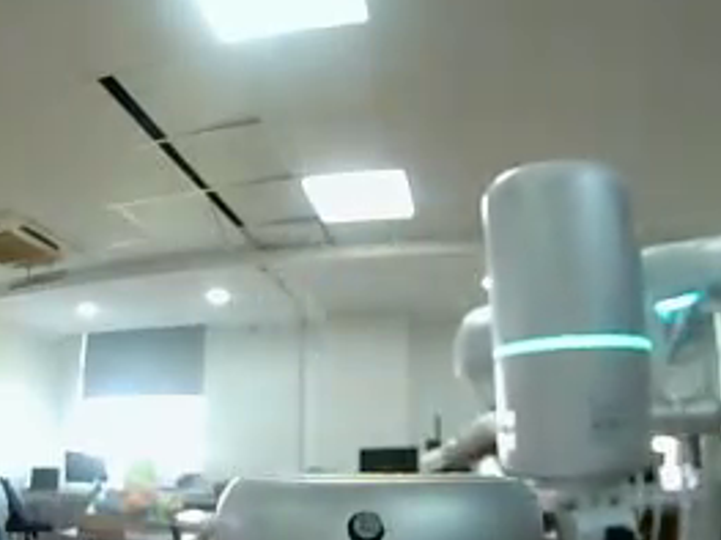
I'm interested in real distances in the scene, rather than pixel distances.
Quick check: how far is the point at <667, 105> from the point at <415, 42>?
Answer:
approximately 1.26 m
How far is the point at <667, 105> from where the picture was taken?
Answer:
approximately 2.48 m
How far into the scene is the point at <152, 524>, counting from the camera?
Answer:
approximately 2.01 m
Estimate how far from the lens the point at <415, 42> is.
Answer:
approximately 2.27 m
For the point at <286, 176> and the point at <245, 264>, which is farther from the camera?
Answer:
the point at <245, 264>
